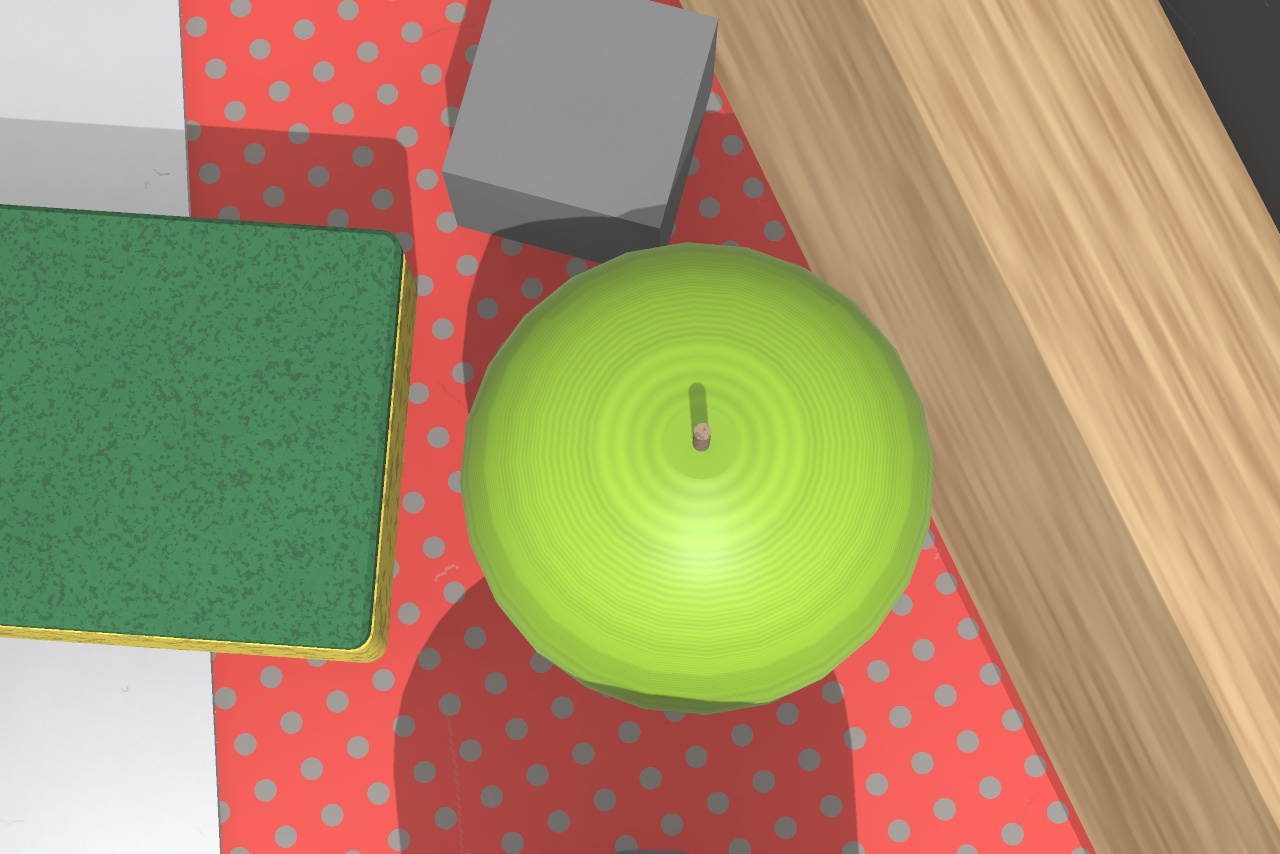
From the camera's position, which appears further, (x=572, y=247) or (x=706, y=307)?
(x=572, y=247)

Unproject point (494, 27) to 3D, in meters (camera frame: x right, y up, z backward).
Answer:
(-0.024, 0.065, -0.427)

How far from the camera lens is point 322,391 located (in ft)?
1.371

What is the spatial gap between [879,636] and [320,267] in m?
0.113

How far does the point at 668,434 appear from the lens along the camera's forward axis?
383mm

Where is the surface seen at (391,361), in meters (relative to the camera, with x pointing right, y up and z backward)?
(-0.040, 0.010, -0.420)

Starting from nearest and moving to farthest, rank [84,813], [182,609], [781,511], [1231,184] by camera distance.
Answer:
[781,511]
[182,609]
[84,813]
[1231,184]

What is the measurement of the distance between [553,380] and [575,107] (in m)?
0.056

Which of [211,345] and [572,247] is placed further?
[572,247]

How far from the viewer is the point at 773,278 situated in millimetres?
399

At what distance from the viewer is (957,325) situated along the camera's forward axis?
1145 mm

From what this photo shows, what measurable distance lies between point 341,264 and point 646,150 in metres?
0.052

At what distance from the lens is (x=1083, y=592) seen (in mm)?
1126

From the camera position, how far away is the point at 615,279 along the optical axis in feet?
1.312

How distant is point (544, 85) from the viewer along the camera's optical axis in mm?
425

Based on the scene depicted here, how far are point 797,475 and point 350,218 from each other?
0.114 m

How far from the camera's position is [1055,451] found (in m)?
1.136
